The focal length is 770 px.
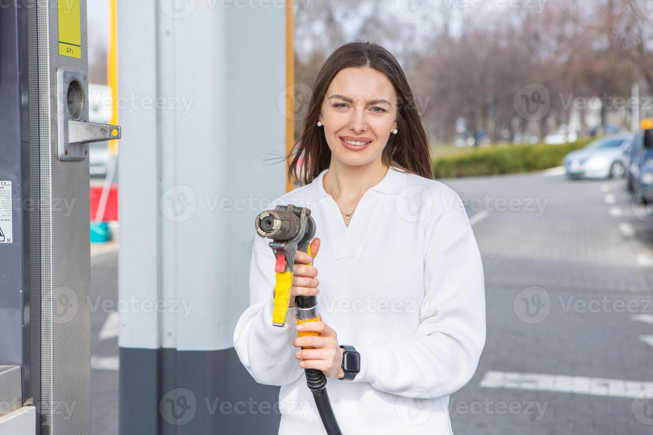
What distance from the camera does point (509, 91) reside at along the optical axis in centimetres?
4091

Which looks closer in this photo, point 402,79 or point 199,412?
point 402,79

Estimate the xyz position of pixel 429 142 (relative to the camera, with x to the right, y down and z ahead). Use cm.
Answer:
(33, -24, 246)

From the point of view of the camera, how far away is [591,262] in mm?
11219

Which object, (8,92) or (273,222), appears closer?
(273,222)

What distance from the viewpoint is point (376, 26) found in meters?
36.6

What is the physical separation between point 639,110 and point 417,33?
14.1m

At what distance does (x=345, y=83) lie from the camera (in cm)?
225

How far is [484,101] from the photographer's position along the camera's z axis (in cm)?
4125

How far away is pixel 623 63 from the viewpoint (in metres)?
34.5

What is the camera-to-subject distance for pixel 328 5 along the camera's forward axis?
33.9m

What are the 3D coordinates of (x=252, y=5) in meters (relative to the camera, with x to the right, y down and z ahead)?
(-0.31, -0.90, 3.24)

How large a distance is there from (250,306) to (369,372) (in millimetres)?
413

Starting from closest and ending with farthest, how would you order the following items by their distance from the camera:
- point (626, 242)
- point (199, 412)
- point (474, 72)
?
point (199, 412)
point (626, 242)
point (474, 72)

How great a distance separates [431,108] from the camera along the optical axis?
41.7m

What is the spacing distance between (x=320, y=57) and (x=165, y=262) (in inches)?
1050

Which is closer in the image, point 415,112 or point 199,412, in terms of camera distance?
point 415,112

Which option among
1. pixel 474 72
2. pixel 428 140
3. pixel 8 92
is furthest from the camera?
pixel 474 72

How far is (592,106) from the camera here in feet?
169

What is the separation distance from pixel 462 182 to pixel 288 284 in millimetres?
28207

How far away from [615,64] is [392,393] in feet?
121

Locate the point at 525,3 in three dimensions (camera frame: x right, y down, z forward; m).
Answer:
(10.44, -11.23, 40.12)

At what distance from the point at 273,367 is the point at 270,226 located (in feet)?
1.76
